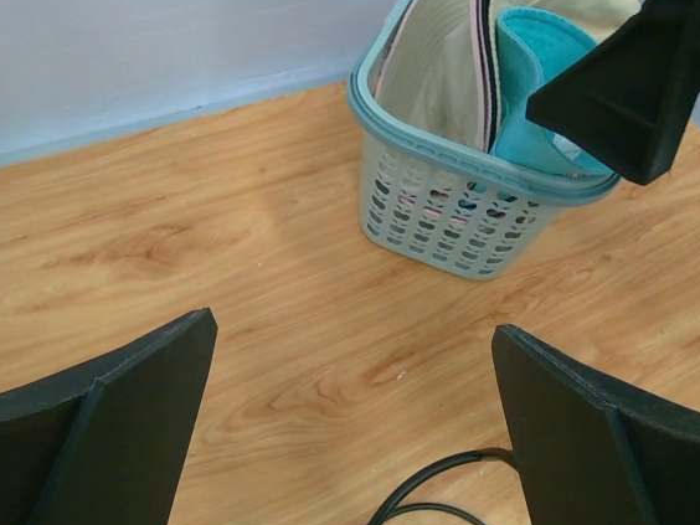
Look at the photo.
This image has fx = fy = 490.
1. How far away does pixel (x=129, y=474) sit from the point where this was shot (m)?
It's about 0.097m away.
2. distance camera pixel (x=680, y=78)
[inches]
Approximately 6.7in.
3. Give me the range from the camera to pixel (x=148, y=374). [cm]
Its depth is about 10.3cm.
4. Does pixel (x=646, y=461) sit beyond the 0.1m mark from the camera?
no
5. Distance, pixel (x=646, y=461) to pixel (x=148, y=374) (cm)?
Close to 9.3cm.
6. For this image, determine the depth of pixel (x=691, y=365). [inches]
That's 17.4in.
